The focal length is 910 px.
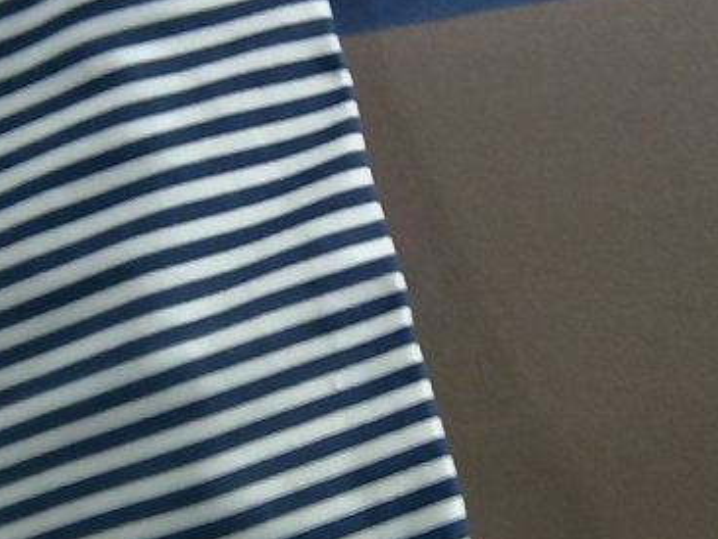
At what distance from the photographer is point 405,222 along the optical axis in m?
0.162

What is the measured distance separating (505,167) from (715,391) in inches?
2.12

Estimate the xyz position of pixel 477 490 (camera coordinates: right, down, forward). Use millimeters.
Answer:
(21, 39, 159)

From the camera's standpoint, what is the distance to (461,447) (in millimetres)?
159

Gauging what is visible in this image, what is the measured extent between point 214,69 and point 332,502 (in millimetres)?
72

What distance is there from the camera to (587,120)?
0.525ft

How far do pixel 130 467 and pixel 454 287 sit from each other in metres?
0.062

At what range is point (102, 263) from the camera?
0.146 meters

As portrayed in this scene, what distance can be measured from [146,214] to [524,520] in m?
0.083

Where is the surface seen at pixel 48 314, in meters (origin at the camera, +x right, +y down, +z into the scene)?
(-0.050, 0.007, 0.148)

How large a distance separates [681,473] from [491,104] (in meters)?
0.073

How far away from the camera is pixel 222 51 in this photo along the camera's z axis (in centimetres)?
14.9

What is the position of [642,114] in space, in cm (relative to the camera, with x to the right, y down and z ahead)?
(5.0, -2.8, 15.9)

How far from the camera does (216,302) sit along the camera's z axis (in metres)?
0.145

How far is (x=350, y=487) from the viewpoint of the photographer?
143 millimetres

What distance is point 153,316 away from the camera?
0.144m

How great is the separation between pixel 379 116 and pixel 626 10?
0.157ft

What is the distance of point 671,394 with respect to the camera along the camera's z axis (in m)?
0.157
